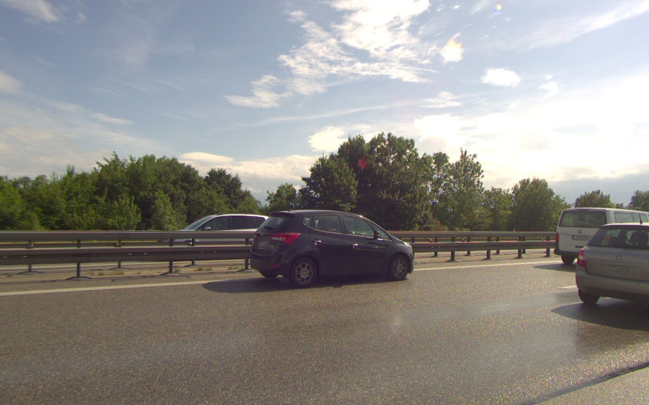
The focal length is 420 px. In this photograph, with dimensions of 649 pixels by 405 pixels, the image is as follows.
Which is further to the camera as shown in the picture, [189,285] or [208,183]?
[208,183]

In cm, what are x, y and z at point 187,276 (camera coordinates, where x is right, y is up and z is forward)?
(-308, -160, 936)

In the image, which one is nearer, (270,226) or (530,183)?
(270,226)

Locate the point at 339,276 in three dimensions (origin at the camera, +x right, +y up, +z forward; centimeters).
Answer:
(36, -168, 1000)

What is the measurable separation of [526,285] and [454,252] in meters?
8.41

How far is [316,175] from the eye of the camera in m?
41.7

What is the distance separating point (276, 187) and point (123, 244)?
105 feet

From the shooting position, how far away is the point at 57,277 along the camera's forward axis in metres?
8.72

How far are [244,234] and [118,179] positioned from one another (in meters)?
46.8

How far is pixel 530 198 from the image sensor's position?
62817 mm

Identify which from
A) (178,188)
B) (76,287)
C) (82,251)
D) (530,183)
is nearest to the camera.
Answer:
(76,287)

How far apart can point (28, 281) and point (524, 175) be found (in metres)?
73.6

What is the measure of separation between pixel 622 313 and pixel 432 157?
51.1m

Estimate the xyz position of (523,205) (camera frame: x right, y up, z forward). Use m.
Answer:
(28.78, -0.48, 61.92)

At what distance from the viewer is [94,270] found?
10.00 metres

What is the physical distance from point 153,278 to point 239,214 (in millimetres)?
32336

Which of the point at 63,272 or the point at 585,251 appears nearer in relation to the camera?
the point at 585,251

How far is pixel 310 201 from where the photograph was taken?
42003mm

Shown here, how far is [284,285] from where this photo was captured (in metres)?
8.48

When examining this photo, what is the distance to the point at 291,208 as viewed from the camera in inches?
1685

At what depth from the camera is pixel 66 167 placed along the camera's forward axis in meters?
53.6

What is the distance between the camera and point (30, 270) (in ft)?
32.8

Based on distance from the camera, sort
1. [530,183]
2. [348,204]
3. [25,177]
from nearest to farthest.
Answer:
[348,204] < [530,183] < [25,177]
